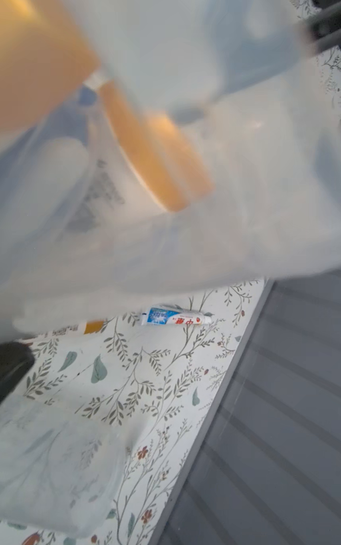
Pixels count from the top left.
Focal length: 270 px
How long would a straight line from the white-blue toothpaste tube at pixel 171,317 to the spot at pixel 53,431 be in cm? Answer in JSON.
{"result_cm": 16.9}
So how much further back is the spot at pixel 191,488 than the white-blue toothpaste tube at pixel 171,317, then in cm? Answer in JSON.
{"result_cm": 10.5}
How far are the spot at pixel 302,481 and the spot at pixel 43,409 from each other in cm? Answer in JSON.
{"result_cm": 31.0}
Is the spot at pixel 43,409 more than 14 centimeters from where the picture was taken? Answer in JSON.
{"result": true}
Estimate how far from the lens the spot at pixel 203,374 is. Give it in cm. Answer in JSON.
{"result_cm": 44.8}
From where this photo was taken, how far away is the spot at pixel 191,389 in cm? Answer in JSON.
{"result_cm": 44.0}
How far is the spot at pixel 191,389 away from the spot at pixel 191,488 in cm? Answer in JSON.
{"result_cm": 15.9}
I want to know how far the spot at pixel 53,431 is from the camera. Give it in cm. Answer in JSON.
{"result_cm": 33.5}
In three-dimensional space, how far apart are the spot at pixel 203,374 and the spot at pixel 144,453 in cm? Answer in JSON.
{"result_cm": 12.1}
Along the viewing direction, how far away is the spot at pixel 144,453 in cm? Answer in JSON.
{"result_cm": 41.7}
